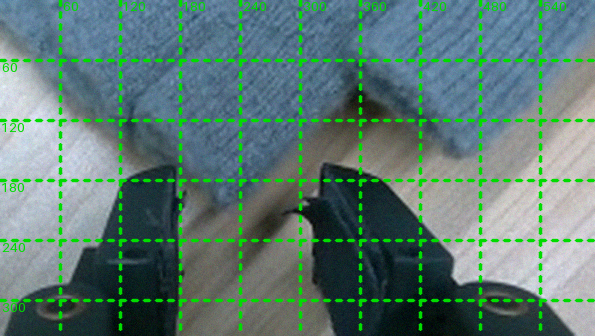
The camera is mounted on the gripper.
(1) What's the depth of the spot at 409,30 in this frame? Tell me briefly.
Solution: Roughly 4.2 inches from the viewpoint.
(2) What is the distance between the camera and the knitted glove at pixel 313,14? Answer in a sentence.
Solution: I'd say 4.3 inches.
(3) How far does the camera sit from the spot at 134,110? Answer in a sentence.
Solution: It's roughly 4.0 inches from the lens.
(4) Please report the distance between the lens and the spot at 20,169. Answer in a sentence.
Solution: Its depth is about 4.4 inches.
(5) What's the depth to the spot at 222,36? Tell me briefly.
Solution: Depth: 4.2 inches.
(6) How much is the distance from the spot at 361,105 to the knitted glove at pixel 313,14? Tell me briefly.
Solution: ~0.9 inches
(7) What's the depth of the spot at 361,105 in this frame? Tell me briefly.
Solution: Approximately 4.9 inches.
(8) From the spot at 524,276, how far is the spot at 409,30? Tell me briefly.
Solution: About 2.0 inches, straight-line.
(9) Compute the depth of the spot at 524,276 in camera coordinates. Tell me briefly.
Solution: About 4.6 inches from the camera.
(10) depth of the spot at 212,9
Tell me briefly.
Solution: About 4.3 inches.
